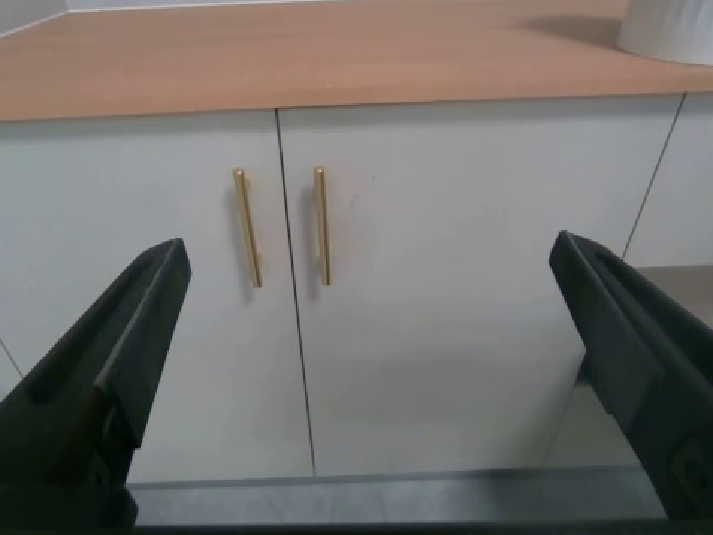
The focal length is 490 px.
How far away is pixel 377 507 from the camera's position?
0.921m

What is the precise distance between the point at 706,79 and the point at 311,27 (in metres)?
0.493

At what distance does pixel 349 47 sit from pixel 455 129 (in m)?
0.204

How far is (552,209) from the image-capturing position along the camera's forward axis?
0.562m

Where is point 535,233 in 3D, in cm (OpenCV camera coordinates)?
(20.7, -3.9, 58.0)

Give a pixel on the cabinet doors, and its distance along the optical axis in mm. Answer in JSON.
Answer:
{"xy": [293, 296], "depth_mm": 613}

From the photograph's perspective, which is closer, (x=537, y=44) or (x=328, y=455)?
(x=537, y=44)

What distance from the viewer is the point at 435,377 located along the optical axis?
0.721 meters

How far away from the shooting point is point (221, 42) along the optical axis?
64.3cm

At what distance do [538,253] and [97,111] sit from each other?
50.3 cm

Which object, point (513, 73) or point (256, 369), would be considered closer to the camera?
point (513, 73)

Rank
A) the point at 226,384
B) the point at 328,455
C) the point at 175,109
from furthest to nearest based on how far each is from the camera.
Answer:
the point at 328,455, the point at 226,384, the point at 175,109

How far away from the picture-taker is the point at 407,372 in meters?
0.710

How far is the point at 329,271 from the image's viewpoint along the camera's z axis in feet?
1.843

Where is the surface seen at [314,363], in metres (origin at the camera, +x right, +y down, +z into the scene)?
(-0.062, 0.136, 0.688)

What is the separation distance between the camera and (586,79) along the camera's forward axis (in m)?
0.470

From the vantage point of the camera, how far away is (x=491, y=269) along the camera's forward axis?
607 millimetres
